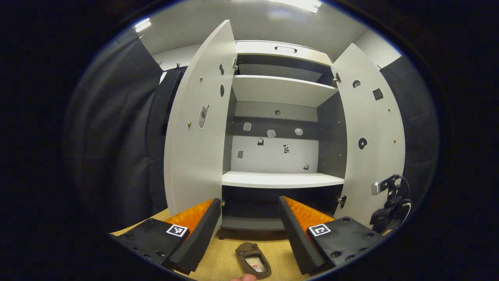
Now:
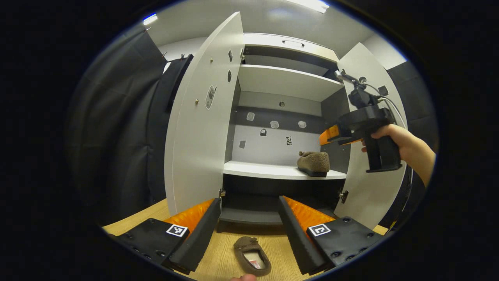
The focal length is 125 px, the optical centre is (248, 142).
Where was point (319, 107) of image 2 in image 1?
[315, 112]
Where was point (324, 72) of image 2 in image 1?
[318, 77]
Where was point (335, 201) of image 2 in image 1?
[334, 206]
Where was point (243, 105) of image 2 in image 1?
[240, 115]
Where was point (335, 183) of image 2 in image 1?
[334, 189]
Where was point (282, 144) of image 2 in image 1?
[280, 152]
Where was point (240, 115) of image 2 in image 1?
[237, 125]
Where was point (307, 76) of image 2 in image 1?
[300, 84]
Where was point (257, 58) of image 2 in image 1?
[251, 67]
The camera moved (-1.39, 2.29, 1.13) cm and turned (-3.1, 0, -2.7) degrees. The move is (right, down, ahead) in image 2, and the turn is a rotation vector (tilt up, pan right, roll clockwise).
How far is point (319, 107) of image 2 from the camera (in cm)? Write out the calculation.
In image 1: (315, 112)
Lens distortion: too large to triangulate
Estimated depth ~ 66.1 cm
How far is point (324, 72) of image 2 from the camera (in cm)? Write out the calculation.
In image 1: (318, 77)
Lens distortion: too large to triangulate
Estimated depth ~ 54.0 cm
